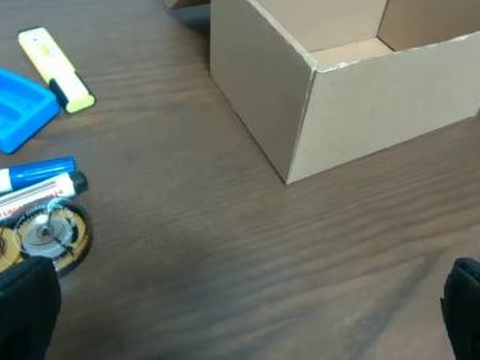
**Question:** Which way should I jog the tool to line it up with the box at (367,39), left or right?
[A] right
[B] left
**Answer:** A

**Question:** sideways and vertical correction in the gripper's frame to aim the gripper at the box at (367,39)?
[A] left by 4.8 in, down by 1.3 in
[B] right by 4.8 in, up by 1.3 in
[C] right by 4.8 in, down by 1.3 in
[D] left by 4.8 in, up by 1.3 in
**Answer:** C

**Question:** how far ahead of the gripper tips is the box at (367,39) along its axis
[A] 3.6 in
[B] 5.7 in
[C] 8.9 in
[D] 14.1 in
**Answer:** D

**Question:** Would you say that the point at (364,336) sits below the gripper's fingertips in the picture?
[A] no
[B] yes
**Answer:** B

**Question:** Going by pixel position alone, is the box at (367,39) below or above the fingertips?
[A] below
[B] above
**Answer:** B

